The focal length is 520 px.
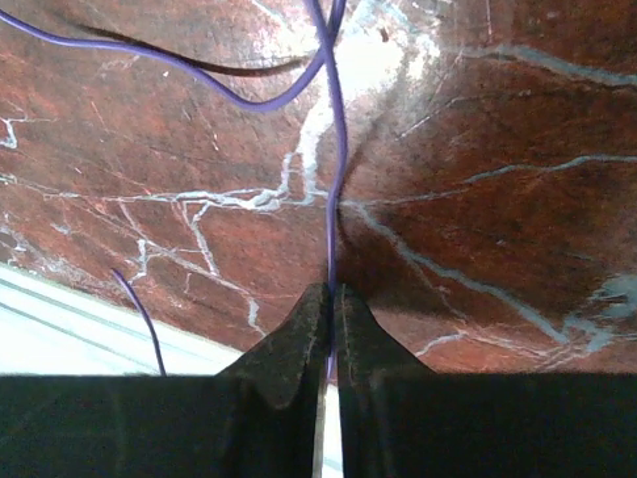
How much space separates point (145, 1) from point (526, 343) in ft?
0.40

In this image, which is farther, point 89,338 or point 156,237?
point 89,338

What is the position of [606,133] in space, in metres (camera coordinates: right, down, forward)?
(0.050, -0.018, 0.086)

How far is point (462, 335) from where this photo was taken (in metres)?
0.14

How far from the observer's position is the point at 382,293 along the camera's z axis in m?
0.14

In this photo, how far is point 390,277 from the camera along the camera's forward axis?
5.40 inches

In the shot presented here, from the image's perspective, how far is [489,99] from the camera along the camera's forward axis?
3.62 inches

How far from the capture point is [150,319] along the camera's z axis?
0.752ft

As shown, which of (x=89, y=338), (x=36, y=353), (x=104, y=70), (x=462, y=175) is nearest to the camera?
(x=462, y=175)

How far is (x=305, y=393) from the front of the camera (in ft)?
0.23

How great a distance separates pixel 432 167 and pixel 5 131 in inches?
5.93

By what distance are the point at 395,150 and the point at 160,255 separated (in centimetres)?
10.9

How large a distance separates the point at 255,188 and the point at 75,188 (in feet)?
0.27

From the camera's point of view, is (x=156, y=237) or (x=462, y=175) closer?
(x=462, y=175)

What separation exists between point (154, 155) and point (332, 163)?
0.193ft

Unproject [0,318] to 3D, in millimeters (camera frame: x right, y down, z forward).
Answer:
(-202, 50, 333)

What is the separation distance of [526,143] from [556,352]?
6.1 centimetres

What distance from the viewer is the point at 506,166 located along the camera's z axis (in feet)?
0.33

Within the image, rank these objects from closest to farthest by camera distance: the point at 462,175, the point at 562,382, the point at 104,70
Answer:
the point at 562,382
the point at 462,175
the point at 104,70

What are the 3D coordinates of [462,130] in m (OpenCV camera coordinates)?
(0.028, -0.021, 0.098)

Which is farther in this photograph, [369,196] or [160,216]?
[160,216]

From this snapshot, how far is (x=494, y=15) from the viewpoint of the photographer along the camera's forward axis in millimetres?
82

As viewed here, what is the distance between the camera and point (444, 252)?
0.12m
